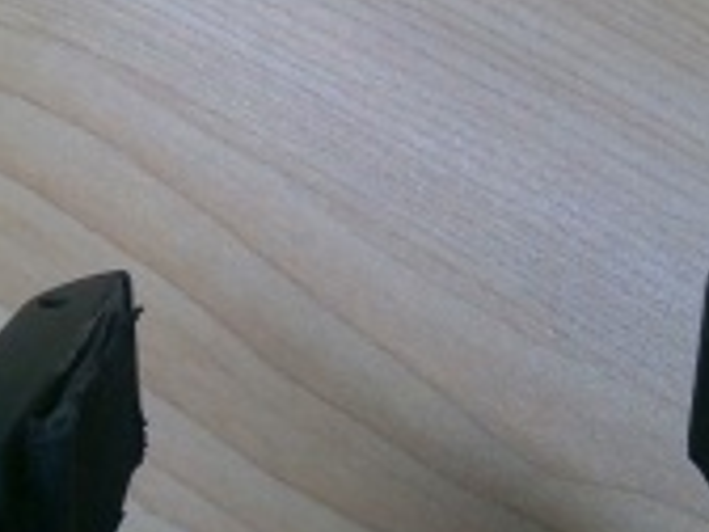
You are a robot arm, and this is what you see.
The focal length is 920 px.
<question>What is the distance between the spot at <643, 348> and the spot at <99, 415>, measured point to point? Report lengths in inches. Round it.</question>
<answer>About 4 inches, straight-line.</answer>
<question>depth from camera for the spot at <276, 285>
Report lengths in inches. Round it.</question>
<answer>Somewhere near 6 inches.</answer>
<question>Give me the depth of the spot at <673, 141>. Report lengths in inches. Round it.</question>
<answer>I'd say 6 inches.</answer>
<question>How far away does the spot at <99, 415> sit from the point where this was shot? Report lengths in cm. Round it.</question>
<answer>Somewhere near 8 centimetres.</answer>
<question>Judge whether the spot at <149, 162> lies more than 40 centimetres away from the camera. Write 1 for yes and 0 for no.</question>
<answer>0</answer>
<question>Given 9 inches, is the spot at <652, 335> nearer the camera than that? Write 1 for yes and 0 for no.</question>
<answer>1</answer>
